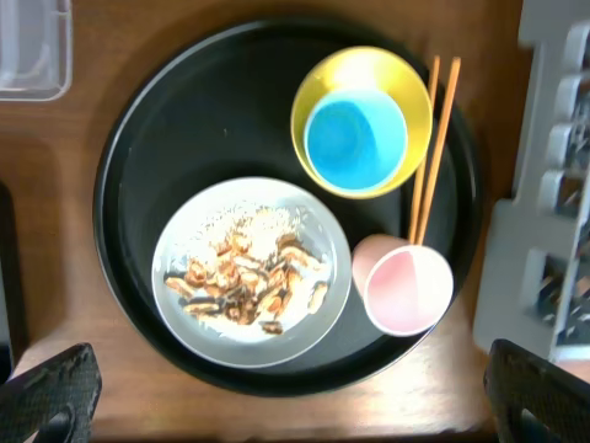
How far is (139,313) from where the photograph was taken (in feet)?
1.23

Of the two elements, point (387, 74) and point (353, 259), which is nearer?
point (387, 74)

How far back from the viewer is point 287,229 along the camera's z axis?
1.254 ft

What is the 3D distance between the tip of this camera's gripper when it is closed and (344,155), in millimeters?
271

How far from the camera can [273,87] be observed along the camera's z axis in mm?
361

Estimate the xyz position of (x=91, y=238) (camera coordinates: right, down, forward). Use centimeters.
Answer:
(-18.9, 1.5, 37.0)

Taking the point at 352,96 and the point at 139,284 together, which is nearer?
the point at 352,96

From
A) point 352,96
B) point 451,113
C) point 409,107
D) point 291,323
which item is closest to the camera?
point 352,96

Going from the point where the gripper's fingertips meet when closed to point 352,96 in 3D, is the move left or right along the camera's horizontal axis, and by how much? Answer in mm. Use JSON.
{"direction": "right", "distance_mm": 46}

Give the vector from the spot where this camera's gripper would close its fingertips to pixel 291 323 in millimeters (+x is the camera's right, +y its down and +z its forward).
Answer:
(-3, 70, 312)

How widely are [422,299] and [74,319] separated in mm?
328

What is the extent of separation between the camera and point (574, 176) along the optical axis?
0.33 metres

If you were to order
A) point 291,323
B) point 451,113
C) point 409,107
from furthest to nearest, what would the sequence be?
1. point 291,323
2. point 451,113
3. point 409,107

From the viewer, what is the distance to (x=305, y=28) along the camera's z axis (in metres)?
0.34

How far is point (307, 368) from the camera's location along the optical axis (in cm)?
42.3

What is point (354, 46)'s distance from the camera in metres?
0.36

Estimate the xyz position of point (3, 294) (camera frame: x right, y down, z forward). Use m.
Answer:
(-0.247, 0.062, 0.335)

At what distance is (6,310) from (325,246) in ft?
0.94

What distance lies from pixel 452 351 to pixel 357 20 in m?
0.36

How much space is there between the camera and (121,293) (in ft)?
1.19

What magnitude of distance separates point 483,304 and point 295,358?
0.21 m

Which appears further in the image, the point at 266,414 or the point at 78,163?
the point at 266,414

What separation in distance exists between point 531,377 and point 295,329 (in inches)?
13.46

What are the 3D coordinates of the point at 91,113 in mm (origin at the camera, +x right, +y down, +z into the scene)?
(-178, -94, 348)

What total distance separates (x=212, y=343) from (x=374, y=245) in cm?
18.4

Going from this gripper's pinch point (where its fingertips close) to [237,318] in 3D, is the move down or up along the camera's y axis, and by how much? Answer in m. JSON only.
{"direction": "down", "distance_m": 0.060}

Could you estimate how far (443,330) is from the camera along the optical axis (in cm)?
44.2
